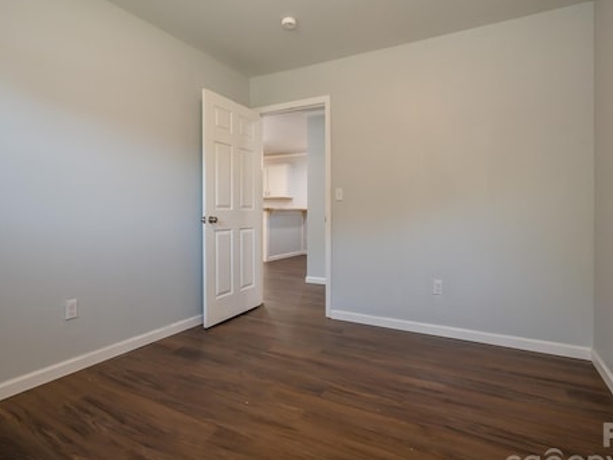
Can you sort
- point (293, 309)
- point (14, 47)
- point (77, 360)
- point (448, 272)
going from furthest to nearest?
point (293, 309), point (448, 272), point (77, 360), point (14, 47)

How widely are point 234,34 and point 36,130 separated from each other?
153 cm

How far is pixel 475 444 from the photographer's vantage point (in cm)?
140

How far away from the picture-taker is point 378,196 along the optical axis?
2.79m

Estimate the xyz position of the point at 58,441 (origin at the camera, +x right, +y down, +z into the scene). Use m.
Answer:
(-1.06, 0.91, 1.46)

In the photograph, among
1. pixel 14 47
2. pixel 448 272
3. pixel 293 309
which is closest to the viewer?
pixel 14 47

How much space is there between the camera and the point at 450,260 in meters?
2.55

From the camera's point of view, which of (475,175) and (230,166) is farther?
(230,166)

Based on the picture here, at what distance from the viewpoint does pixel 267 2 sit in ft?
6.90

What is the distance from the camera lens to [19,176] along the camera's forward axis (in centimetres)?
177

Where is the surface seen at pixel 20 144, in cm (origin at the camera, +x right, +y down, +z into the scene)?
(-154, -47, 177)

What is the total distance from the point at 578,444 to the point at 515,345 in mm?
1043

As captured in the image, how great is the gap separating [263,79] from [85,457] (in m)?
3.19

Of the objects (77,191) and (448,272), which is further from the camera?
(448,272)

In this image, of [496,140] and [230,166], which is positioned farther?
[230,166]

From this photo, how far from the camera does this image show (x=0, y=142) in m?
1.70

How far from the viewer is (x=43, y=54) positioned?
1.84 m

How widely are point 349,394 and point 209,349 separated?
111 centimetres

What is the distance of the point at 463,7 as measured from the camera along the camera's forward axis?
2120mm

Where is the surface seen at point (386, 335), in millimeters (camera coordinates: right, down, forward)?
(649, 841, 2637)

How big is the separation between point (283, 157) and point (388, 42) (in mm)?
5632

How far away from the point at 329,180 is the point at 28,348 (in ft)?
7.75

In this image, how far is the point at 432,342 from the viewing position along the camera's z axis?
2484mm
